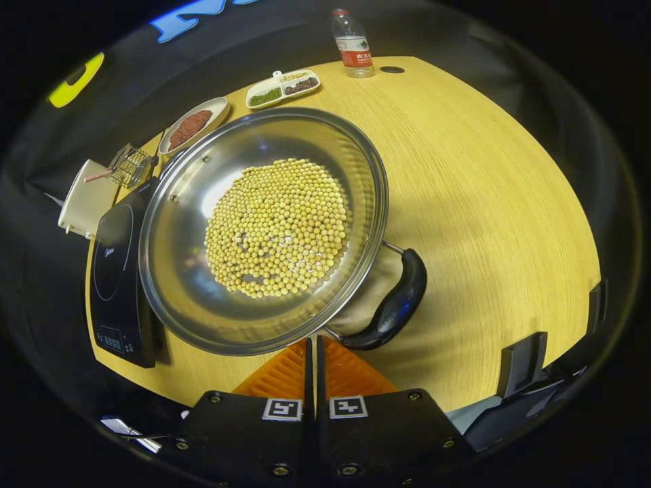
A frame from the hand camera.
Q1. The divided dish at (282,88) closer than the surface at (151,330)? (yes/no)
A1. no

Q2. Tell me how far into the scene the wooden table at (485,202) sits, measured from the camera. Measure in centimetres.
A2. 19.4 centimetres

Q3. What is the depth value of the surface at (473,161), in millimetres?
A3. 214 millimetres

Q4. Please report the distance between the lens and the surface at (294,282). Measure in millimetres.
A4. 188 millimetres

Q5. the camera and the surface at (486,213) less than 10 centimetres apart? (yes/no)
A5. no

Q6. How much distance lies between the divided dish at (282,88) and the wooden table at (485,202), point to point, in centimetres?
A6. 43.9 centimetres

